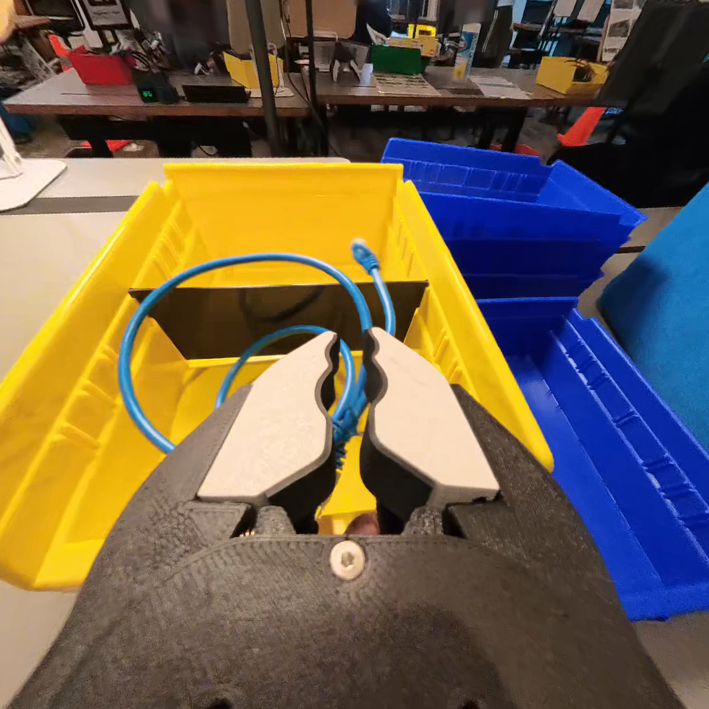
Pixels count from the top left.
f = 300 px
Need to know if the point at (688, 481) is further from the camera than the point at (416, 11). nope
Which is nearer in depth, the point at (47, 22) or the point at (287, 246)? the point at (287, 246)
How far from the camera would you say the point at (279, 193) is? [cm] 28.2 cm
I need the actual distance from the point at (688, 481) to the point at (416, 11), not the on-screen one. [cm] 388.6 cm
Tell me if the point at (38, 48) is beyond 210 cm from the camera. yep
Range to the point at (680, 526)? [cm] 26.0 cm
